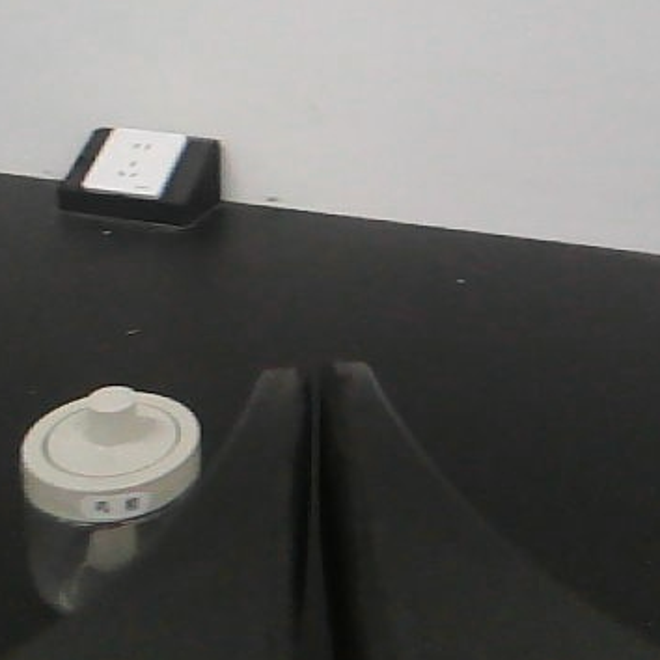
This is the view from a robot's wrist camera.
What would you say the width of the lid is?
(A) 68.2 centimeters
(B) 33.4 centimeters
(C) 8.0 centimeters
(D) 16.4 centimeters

C

